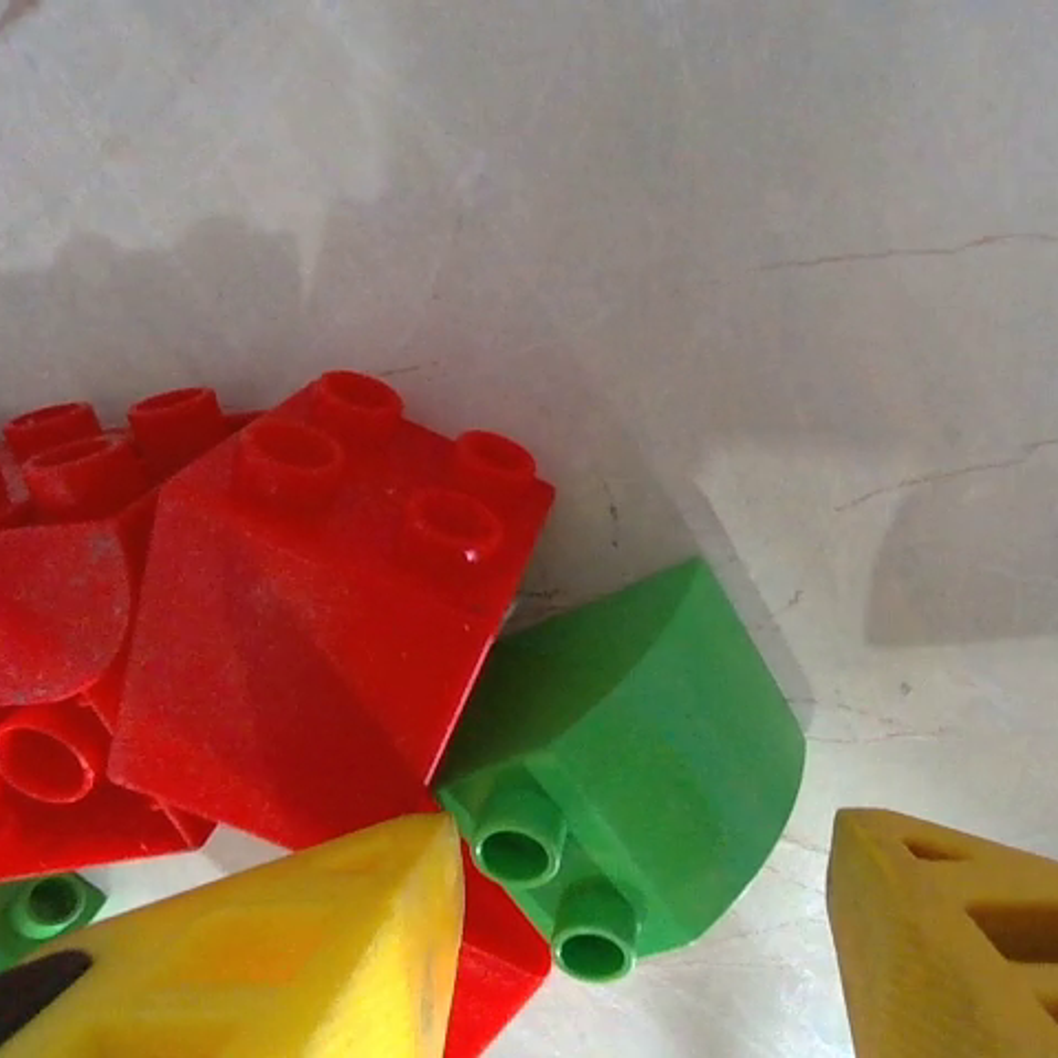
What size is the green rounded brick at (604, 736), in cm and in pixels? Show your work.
True size ≈ 4.0 cm
Endpoints: (541, 625), (711, 924)
Size in the image = √((711 - 541)² + (924 - 625)²) = 344 px
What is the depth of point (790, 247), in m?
0.089
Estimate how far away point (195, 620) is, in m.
0.079
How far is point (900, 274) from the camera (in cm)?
8.9
